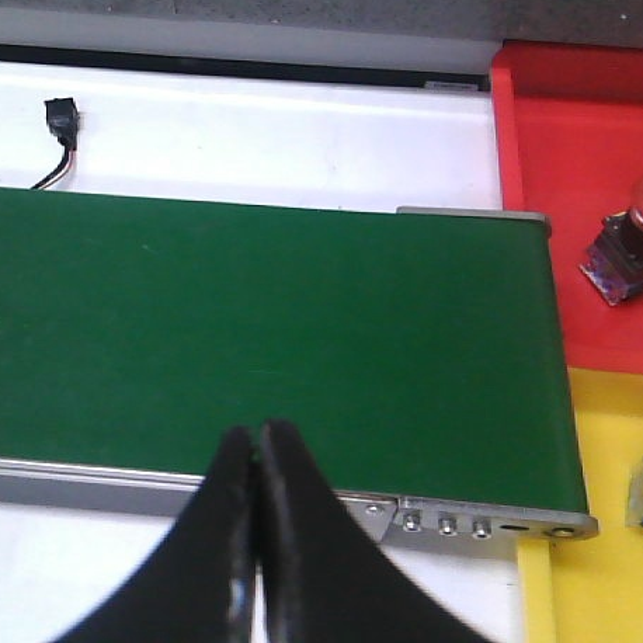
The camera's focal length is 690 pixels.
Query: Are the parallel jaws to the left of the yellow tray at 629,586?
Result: yes
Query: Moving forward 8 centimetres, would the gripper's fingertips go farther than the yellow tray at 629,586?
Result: no
